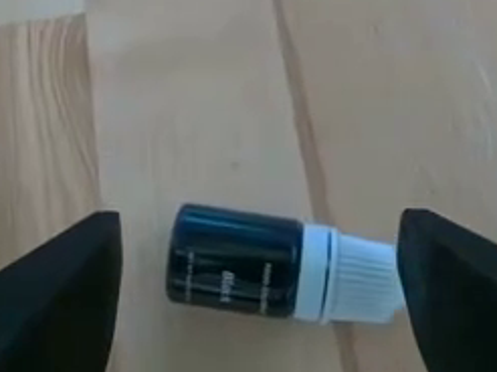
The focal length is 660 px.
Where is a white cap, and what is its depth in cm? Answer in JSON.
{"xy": [350, 286], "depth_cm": 11.8}
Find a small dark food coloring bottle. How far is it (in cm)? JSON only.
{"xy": [255, 263], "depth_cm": 11.8}
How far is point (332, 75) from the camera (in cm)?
14.4
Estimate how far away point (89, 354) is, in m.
0.09
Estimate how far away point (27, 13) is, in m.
0.16
